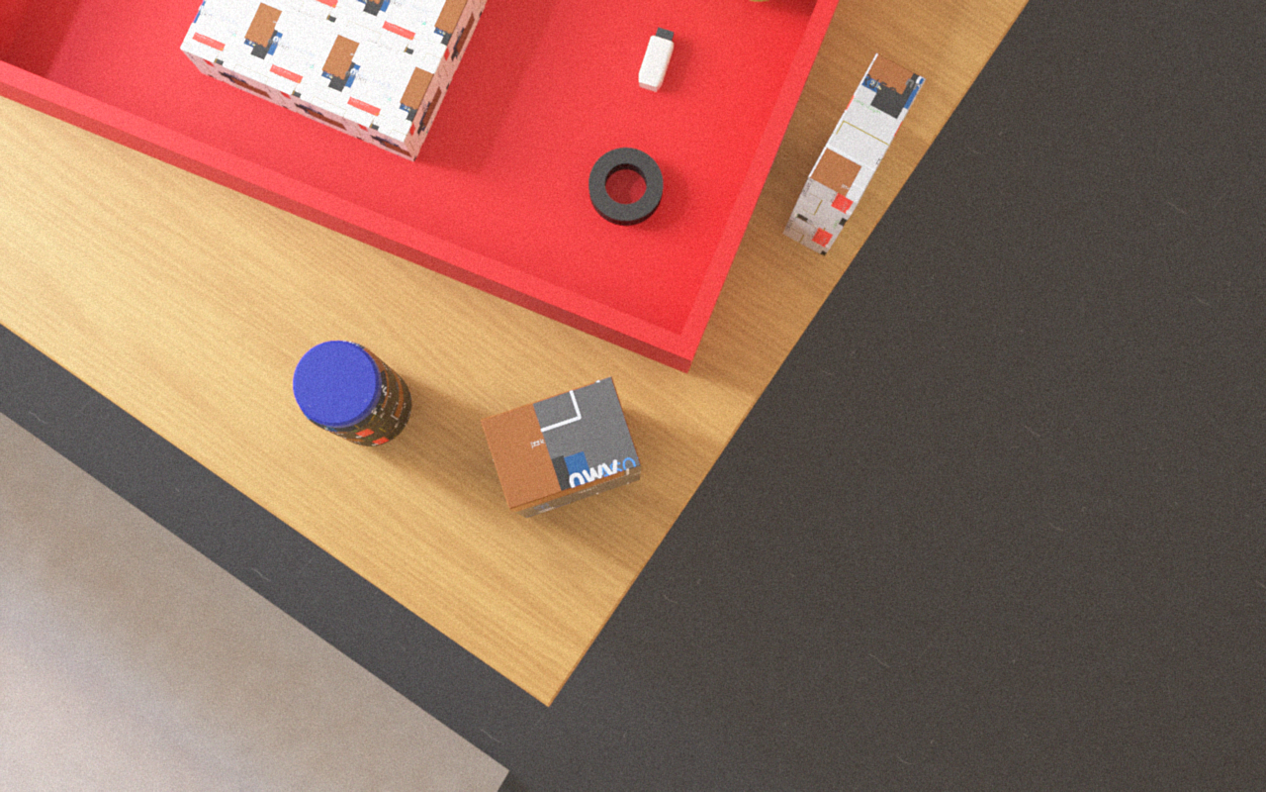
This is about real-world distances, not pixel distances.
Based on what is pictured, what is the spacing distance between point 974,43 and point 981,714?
102.8 centimetres

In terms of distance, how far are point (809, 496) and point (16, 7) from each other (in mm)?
1148

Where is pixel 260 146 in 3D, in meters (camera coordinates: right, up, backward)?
(-0.289, 0.194, -1.171)

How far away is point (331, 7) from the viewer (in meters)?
1.125

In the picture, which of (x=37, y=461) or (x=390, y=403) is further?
(x=37, y=461)

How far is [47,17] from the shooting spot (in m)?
1.182

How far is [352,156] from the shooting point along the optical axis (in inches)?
46.08

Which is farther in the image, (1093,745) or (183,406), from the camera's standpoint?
(1093,745)

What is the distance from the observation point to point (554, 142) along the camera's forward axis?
1.172m

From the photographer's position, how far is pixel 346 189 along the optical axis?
1167 mm

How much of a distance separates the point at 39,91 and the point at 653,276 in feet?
1.545

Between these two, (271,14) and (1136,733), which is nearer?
(271,14)

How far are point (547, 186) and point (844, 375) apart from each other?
893 mm

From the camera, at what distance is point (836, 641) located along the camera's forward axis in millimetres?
1942

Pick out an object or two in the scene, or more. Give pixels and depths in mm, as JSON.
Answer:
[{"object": "jar", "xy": [351, 393], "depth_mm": 1007}]

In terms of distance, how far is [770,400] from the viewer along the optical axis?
1977 millimetres

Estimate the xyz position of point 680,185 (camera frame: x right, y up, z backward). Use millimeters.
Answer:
(37, 163, -1169)

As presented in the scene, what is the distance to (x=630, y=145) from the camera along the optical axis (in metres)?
1.172
